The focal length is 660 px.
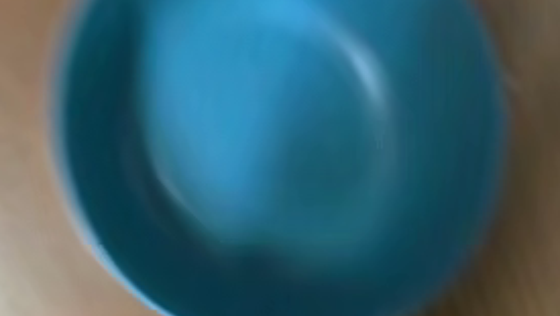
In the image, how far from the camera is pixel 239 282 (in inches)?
11.28

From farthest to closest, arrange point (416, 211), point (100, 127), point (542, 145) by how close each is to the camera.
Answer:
point (542, 145), point (416, 211), point (100, 127)

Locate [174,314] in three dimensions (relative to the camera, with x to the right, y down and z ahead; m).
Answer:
(-0.039, 0.057, 0.238)

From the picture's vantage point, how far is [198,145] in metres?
0.295

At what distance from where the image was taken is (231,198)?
29.7cm

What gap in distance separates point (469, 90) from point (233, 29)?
0.352ft

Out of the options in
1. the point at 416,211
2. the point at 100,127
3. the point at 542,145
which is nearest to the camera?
the point at 100,127

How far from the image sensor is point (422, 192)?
301 millimetres

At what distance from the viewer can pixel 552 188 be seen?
1.115ft

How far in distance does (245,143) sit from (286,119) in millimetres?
22

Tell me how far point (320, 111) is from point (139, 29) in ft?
0.288

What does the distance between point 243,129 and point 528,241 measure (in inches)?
6.22

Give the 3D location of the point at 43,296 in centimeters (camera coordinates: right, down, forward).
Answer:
(-9.9, 5.8, 27.5)

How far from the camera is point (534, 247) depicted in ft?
1.101

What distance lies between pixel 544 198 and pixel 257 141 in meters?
0.154

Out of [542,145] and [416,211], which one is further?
[542,145]

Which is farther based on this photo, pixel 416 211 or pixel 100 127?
pixel 416 211

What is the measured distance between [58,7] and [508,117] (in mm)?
218

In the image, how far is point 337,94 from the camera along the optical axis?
12.19 inches

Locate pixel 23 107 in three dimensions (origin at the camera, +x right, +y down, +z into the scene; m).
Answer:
(-0.106, -0.021, 0.278)

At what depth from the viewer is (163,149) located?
0.291 meters

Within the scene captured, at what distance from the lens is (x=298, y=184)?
0.304 m

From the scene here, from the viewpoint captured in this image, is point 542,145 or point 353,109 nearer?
point 353,109
